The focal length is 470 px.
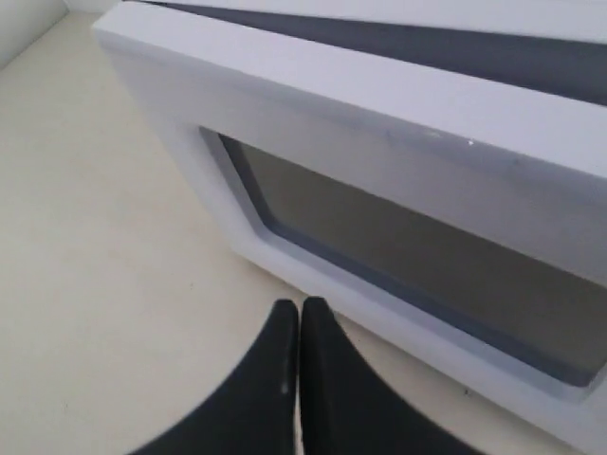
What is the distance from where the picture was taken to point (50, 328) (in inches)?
18.37

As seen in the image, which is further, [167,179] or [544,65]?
[167,179]

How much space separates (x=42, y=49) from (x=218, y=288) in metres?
0.67

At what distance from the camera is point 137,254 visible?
499 mm

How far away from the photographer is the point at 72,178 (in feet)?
1.98

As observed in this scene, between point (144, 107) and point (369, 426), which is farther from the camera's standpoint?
point (144, 107)

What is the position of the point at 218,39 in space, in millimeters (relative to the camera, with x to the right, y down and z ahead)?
(-39, -79, 222)

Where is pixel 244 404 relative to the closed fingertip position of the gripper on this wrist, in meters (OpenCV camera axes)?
(-0.008, -0.002, -0.049)

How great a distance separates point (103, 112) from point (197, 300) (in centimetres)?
37.7

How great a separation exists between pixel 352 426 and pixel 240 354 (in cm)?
35.4

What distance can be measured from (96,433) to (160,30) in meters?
0.33

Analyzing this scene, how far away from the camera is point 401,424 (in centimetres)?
6.6

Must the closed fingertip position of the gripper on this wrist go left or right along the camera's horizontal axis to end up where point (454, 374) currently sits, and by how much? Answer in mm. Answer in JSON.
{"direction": "right", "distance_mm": 103}

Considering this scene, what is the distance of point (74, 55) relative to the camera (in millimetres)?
811

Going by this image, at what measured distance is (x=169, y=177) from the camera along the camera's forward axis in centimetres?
56.2

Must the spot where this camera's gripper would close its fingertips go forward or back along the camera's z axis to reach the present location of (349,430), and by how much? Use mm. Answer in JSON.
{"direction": "back", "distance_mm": 57}

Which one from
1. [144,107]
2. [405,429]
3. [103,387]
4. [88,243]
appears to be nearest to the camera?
[405,429]

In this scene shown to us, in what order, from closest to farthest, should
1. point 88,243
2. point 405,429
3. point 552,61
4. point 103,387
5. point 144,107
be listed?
point 405,429 → point 552,61 → point 144,107 → point 103,387 → point 88,243

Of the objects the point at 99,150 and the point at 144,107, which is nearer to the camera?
the point at 144,107

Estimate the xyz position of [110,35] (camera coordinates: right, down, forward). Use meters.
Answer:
(-0.103, -0.092, 0.253)

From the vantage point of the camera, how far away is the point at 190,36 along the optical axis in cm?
23.0

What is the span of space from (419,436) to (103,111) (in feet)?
2.33

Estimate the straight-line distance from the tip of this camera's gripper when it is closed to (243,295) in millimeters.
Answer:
324

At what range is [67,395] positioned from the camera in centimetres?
41.6

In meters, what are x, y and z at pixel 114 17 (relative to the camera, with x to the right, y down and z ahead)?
(-0.103, -0.104, 0.260)

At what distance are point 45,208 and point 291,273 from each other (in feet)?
1.24

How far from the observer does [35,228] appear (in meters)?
0.56
